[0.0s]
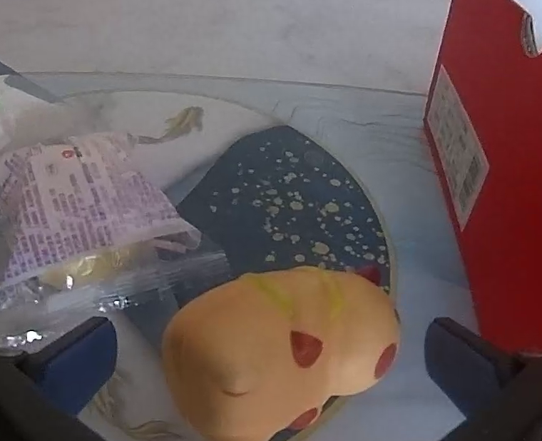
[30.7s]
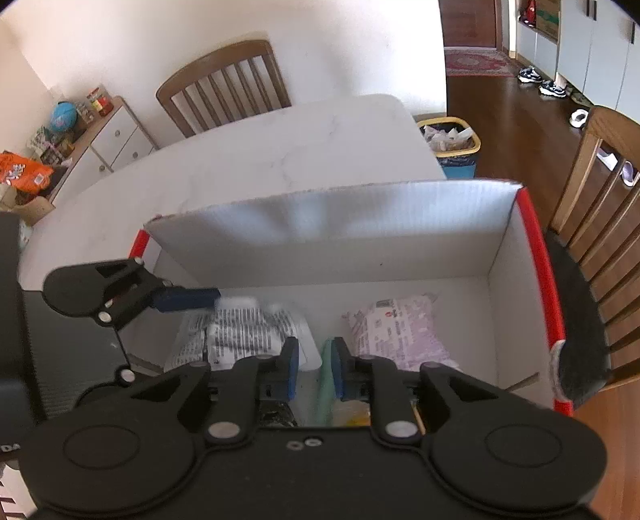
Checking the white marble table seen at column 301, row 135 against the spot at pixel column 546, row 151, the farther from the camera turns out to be the spot at pixel column 546, row 151.
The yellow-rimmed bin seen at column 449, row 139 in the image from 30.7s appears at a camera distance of 995 millimetres.
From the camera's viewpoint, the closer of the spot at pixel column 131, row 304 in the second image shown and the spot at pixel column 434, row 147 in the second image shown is the spot at pixel column 131, row 304 in the second image shown.
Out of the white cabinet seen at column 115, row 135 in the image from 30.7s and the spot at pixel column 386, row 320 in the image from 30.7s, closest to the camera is the spot at pixel column 386, row 320 in the image from 30.7s.
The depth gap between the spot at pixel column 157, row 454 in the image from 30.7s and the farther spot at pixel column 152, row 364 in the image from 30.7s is 162 millimetres.
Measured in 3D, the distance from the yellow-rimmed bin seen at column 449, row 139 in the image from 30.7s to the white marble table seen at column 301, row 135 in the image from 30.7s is 832 millimetres.
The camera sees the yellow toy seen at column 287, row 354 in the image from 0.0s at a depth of 112 millimetres.
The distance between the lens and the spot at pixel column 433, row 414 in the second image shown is 70 millimetres.
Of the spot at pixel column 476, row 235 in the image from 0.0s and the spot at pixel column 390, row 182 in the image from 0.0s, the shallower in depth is the spot at pixel column 476, row 235 in the image from 0.0s.
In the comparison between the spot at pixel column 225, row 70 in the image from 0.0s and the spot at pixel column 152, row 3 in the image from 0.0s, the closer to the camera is the spot at pixel column 225, row 70 in the image from 0.0s.
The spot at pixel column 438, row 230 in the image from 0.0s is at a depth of 245 millimetres.
